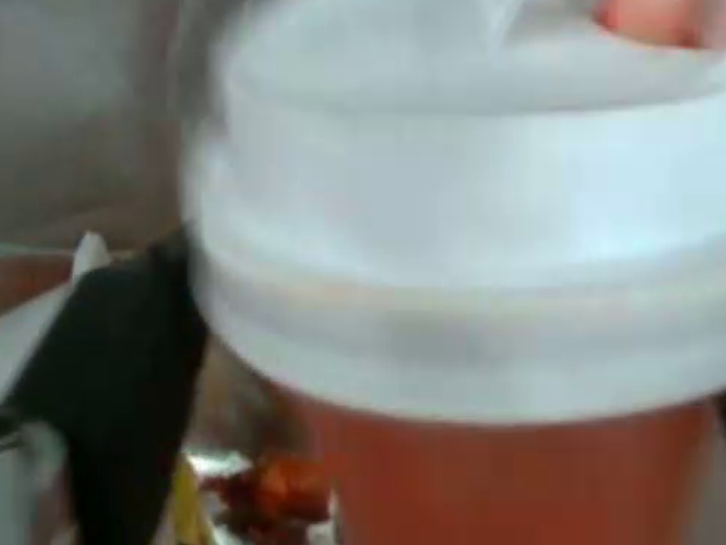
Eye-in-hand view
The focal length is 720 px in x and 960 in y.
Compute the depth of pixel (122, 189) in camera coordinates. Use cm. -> ~29.2 centimeters.
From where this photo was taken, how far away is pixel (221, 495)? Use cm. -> ~42.6 centimeters.
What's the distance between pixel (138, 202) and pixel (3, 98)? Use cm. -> ~5.8 centimeters.
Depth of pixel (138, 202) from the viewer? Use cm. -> ~29.8 centimeters.
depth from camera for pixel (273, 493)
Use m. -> ~0.412 meters.
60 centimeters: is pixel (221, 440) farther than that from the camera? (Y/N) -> N.
